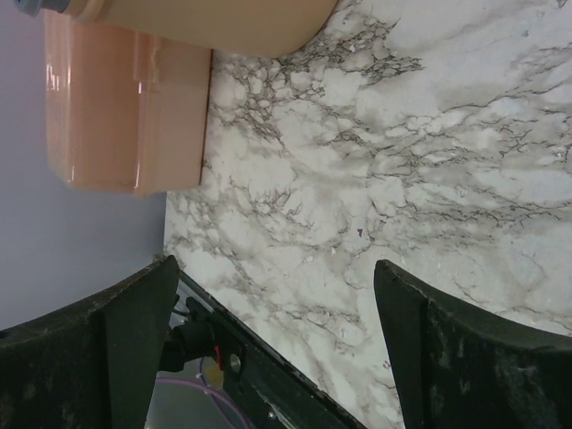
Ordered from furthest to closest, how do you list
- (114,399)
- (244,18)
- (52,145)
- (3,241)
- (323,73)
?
1. (3,241)
2. (52,145)
3. (323,73)
4. (244,18)
5. (114,399)

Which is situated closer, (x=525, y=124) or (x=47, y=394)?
(x=47, y=394)

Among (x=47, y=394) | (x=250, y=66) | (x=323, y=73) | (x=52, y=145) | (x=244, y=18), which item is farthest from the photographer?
(x=52, y=145)

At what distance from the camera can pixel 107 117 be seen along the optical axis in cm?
51.9

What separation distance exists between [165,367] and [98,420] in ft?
1.756

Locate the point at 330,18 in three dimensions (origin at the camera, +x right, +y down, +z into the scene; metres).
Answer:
(0.050, -0.221, 0.406)

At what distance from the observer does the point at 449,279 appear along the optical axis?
1.038ft

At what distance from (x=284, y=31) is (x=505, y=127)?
24.7 cm

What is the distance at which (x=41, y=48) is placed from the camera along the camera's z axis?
619 millimetres

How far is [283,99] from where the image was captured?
0.474m

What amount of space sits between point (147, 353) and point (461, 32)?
330mm

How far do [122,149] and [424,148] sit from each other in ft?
1.422

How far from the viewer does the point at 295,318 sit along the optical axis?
1.562 feet

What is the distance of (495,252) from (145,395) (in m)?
0.275

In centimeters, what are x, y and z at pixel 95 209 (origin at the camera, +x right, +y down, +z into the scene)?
(-39.2, -1.0, 74.0)

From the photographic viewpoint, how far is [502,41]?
0.905 feet

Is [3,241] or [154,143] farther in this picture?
[3,241]

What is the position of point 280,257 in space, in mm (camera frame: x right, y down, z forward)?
(-7, 59, 494)

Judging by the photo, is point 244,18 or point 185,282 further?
point 185,282

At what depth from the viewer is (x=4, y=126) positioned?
0.614 meters

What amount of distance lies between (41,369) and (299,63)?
1.450 ft

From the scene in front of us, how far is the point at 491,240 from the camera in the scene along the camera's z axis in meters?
0.288

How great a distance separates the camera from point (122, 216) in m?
0.777
